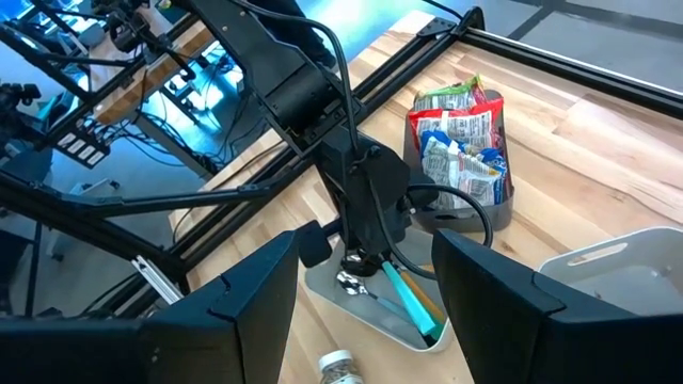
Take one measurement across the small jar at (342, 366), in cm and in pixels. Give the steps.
True size ≈ 4.5 cm
Edge pixels: (319, 366), (355, 366)
Size in pixels = 355 − 319 = 36 px
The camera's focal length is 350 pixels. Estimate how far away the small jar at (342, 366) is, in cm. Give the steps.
Depth = focal length × true size ÷ size in pixels = 350 × 4.5 ÷ 36 = 43.8 cm
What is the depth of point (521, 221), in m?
0.464
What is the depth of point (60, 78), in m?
1.365
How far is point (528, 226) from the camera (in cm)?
45.7
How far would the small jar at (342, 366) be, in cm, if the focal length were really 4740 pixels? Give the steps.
Depth = focal length × true size ÷ size in pixels = 4740 × 4.5 ÷ 36 = 592.5 cm
